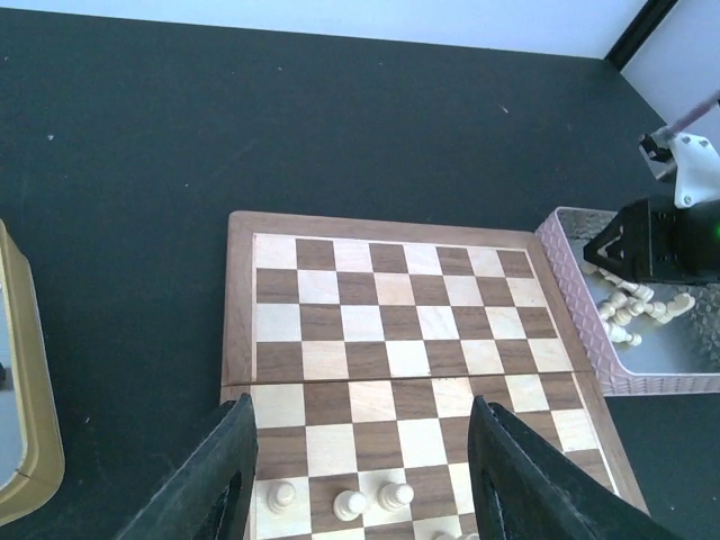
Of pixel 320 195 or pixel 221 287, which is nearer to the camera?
pixel 221 287

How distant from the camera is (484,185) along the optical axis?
0.488m

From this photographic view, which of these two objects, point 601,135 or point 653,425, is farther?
point 601,135

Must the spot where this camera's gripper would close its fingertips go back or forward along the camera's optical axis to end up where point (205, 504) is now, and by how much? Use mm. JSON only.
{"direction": "back", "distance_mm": 27}

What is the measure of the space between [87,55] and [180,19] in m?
0.139

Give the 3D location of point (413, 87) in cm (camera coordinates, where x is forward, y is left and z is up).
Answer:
(56.0, -6.6, 23.7)

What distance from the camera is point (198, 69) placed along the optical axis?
1.559ft

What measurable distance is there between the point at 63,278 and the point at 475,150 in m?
0.430

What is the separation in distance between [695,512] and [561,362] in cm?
15.1

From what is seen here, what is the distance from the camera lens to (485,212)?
1.524ft

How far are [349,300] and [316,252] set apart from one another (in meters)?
0.049

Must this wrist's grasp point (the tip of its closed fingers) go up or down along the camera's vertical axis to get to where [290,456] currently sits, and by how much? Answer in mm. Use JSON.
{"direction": "down", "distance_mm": 77}

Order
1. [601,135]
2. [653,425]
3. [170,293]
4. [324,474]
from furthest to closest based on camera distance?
1. [601,135]
2. [653,425]
3. [170,293]
4. [324,474]

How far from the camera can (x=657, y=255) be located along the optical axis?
0.329 metres

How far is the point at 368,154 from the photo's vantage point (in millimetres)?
467

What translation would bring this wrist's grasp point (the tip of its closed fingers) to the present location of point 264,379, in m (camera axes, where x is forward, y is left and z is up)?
(0.190, 0.063, -0.036)

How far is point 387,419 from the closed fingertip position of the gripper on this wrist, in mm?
207

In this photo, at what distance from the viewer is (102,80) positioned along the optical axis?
0.430 m

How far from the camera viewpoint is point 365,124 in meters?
0.493

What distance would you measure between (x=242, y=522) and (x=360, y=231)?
0.990 feet

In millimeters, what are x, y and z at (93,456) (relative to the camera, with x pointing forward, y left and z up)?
(260, 159, -109)

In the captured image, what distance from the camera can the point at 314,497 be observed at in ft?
0.839

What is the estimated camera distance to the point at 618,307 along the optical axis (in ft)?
1.382

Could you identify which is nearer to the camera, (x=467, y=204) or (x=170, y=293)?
(x=170, y=293)

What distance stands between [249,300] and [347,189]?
6.63 inches

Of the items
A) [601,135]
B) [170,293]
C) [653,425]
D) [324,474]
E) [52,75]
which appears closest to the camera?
[324,474]

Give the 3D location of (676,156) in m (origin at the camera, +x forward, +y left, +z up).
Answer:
(0.340, -0.245, 0.091)
